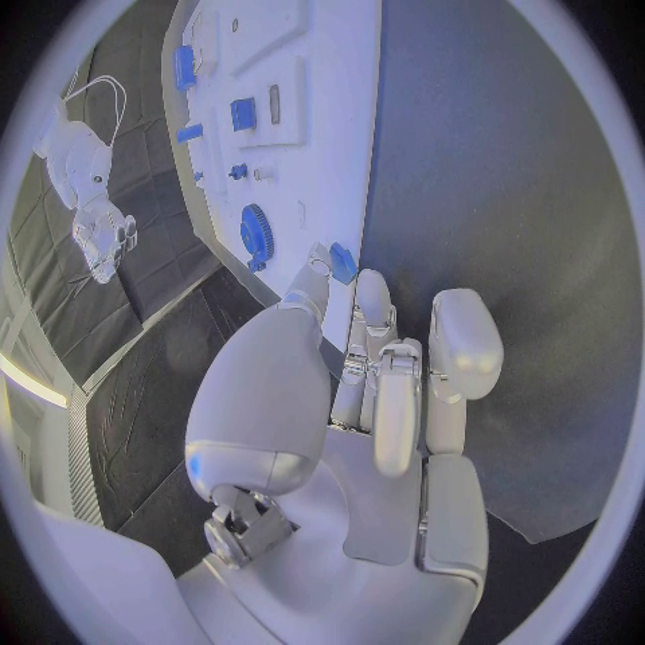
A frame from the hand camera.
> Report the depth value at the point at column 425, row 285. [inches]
4 in
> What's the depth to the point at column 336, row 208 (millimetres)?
125 mm
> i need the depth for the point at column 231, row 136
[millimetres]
156 mm
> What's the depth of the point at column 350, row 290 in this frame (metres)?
0.16 m
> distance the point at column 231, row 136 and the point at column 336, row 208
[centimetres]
17 cm
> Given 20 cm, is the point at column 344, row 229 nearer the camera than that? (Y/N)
Y
